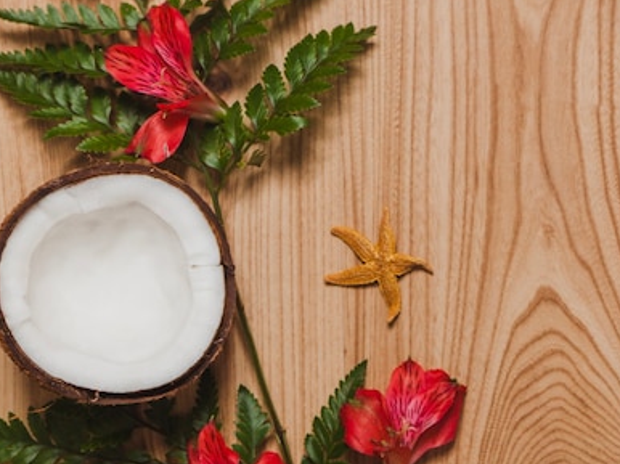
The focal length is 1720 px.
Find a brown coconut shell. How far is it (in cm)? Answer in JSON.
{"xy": [39, 370], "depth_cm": 67.9}
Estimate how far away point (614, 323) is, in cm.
73.9
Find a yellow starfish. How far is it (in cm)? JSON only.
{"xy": [376, 264], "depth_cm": 73.6}
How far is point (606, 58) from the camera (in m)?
0.738
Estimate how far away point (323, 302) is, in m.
0.740
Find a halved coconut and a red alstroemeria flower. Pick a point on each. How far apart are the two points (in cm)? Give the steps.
Halved coconut: pixel (111, 283), depth: about 71.0 cm
Red alstroemeria flower: pixel (163, 82), depth: about 69.7 cm
Offset across the image: about 8.6 cm
Depth offset = 71.0 - 69.7 = 1.3 cm
Total distance = sqrt(offset across the image^2 + depth offset^2) = sqrt(8.6^2 + 1.3^2) = 8.7 cm
